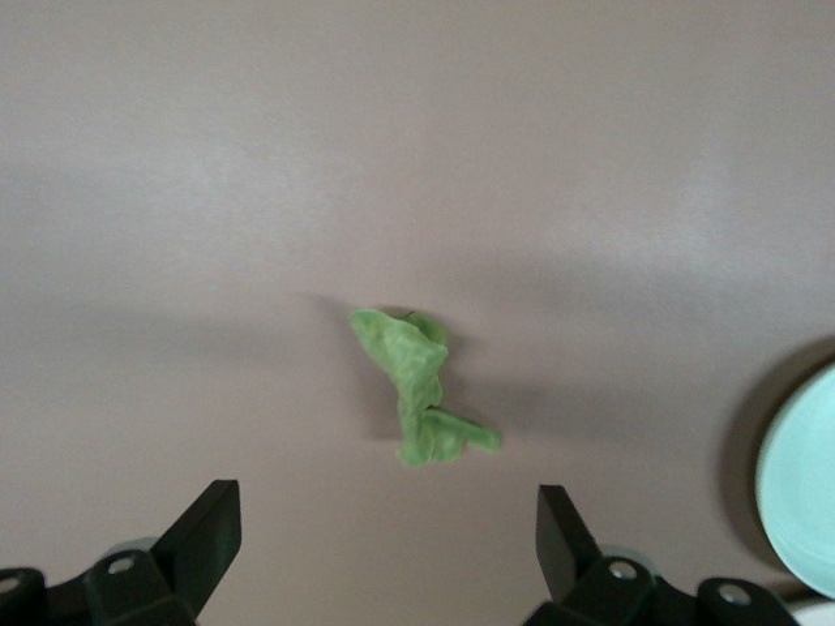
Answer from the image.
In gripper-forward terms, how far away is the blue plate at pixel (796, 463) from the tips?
Still 19.8 centimetres.

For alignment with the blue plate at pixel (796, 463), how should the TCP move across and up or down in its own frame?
It's 28.4 centimetres to the right and 6.1 centimetres down in the gripper's frame.

